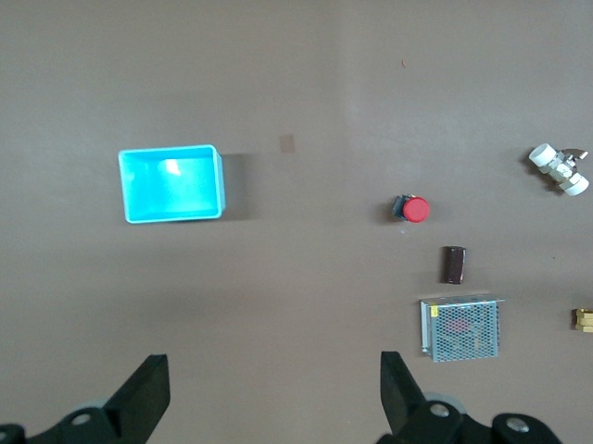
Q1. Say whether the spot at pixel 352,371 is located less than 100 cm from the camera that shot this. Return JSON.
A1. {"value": true}

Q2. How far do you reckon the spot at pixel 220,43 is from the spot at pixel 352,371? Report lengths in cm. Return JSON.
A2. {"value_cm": 59.8}

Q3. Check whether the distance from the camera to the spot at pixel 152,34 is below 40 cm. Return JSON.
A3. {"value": false}

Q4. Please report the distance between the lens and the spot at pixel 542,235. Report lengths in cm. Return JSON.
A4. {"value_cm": 61.0}

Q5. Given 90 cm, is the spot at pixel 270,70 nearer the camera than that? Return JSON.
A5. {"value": true}

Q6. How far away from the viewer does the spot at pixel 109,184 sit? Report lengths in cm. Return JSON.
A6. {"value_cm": 59.7}

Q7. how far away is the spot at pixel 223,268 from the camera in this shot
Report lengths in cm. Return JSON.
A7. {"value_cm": 61.4}

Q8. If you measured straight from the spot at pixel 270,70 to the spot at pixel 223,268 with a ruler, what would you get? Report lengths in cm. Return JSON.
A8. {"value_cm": 33.6}

